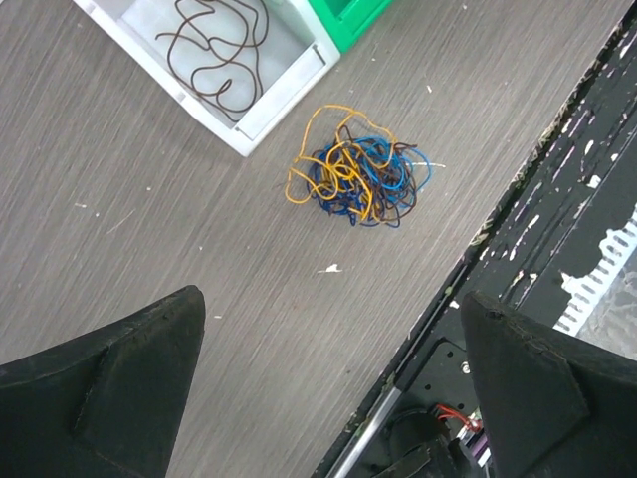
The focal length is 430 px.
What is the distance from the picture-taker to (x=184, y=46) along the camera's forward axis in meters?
0.389

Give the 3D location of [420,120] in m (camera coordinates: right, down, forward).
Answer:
(0.095, -0.110, 0.397)

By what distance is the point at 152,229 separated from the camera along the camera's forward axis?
0.415 meters

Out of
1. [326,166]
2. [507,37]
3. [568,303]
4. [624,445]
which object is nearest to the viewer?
[624,445]

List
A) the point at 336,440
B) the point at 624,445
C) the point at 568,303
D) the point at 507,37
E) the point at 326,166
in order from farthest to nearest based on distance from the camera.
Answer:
1. the point at 336,440
2. the point at 568,303
3. the point at 507,37
4. the point at 326,166
5. the point at 624,445

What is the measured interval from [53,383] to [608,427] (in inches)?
3.53

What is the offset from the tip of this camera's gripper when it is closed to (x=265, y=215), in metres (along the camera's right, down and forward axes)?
(-0.054, -0.041, 0.262)

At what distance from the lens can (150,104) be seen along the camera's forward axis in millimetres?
401

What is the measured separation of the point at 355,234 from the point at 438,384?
0.566 ft

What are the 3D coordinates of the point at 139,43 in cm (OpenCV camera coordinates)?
(-14.5, -15.9, 35.4)

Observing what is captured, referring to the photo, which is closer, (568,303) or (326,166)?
(326,166)

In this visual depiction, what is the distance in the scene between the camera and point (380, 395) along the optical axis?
0.431 m

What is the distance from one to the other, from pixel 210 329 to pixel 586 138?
15.96 inches

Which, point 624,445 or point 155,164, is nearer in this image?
point 624,445

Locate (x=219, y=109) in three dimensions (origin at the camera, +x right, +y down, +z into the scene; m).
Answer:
(-0.087, -0.115, 0.385)

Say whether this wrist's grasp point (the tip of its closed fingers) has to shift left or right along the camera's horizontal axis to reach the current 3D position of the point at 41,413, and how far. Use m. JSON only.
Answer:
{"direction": "left", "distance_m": 0.048}

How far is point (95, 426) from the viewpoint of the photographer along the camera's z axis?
8.3 centimetres

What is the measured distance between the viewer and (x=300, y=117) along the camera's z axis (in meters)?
0.399

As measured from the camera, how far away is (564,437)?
0.255 ft

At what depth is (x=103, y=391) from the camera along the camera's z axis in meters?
0.086

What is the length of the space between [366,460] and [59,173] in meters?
0.411

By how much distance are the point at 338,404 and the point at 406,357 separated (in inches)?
3.32

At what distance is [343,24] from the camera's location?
345mm

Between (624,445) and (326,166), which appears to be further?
(326,166)

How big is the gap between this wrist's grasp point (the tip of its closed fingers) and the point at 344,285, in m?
0.271

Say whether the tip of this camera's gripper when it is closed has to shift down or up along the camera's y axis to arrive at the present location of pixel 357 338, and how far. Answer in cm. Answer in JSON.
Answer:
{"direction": "down", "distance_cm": 7.9}
